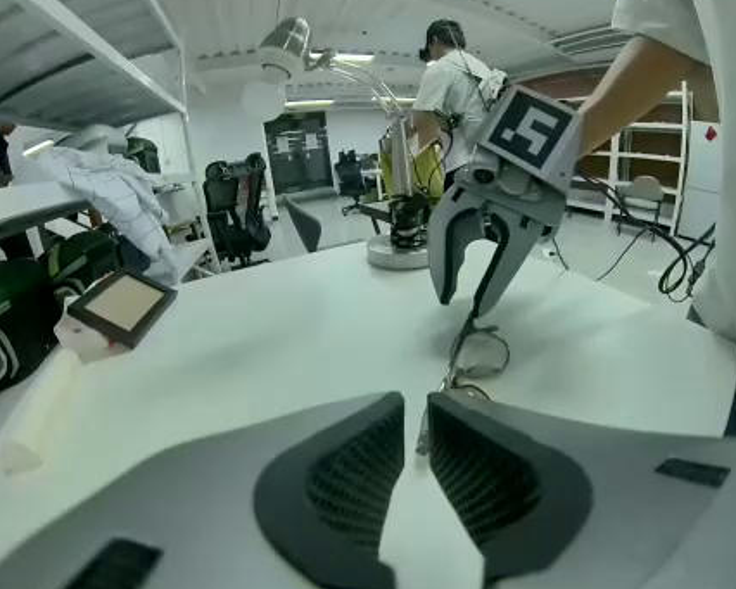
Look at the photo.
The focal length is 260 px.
In camera coordinates, the spot at pixel column 372, row 107 has a depth of 15 feet.
Measured from the camera, the spot at pixel column 313, row 130 is 15 feet away.
From where the picture was taken, the spot at pixel column 609, row 52 is about 6 feet away.
The photo places the spot at pixel column 534, row 64 at a depth of 10 feet.
Measured from the camera, the farther of the spot at pixel column 355, row 123 and the spot at pixel column 536, row 151 is the spot at pixel column 355, row 123.
